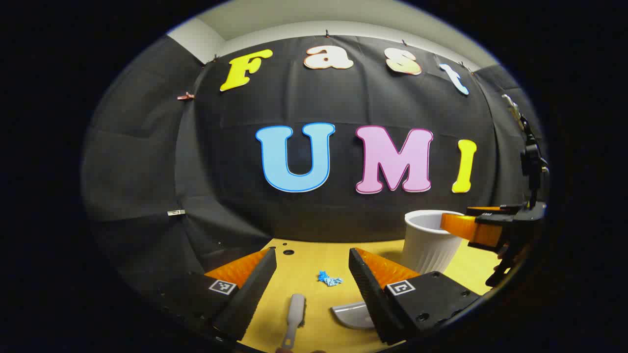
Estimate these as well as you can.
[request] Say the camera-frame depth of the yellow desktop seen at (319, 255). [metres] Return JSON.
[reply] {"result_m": 0.629}
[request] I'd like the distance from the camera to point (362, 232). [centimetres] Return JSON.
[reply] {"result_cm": 68.6}
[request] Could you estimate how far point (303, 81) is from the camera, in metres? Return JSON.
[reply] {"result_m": 0.594}
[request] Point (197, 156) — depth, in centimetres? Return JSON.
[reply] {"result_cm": 68.4}
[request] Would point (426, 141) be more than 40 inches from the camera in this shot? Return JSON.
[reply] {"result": false}
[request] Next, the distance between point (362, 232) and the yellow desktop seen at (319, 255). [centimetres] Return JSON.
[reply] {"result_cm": 23.7}
